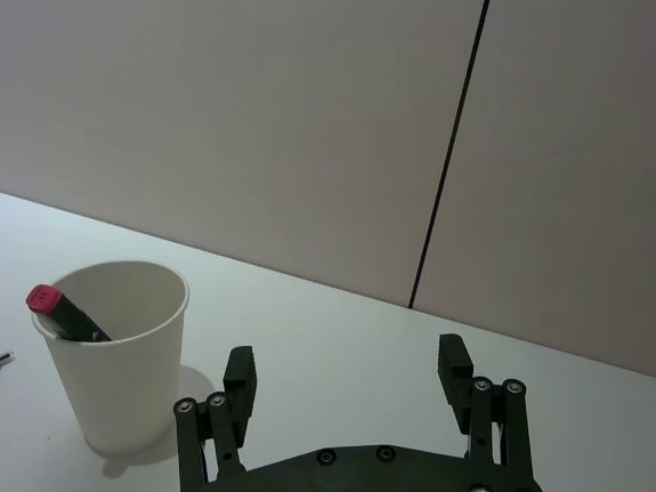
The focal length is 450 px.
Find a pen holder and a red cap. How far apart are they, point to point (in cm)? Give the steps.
Pen holder: pixel (115, 364), depth ≈ 31.3 cm
Red cap: pixel (43, 297), depth ≈ 27.3 cm
Difference in the image plane ≈ 5.9 cm
Depth difference = 31.3 − 27.3 = 4.0 cm
Straight-line distance = √(difference in the image plane² + depth difference²) = √(5.9² + 4.0²) = 7.1 cm
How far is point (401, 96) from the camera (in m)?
0.484
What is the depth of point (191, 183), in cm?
59.5
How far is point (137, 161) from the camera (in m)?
0.600
